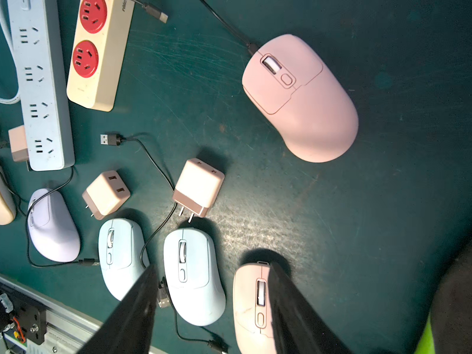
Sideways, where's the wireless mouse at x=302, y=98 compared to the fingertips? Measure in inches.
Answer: Close to 2.7 inches right.
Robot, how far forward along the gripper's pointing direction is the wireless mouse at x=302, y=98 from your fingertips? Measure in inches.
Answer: The wireless mouse at x=302, y=98: 4.0 inches.
